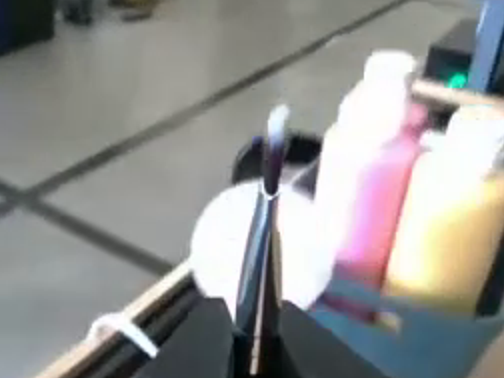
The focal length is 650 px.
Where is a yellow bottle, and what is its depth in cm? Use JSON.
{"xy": [461, 197], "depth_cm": 30.6}
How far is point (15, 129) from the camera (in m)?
2.686
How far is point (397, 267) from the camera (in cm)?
34.2
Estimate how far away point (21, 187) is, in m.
2.286
